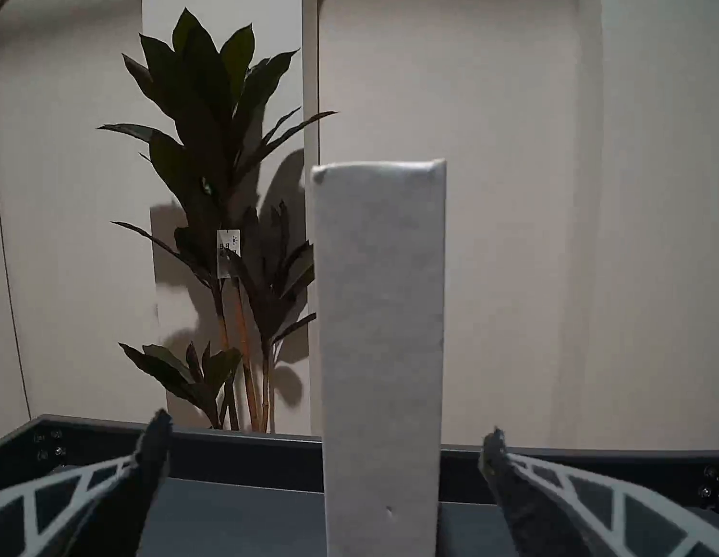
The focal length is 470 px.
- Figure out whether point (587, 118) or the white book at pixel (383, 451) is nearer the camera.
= white book at pixel (383, 451)
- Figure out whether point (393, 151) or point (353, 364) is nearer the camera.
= point (353, 364)
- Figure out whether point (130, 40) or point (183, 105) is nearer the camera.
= point (183, 105)
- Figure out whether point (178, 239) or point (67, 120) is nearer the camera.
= point (178, 239)
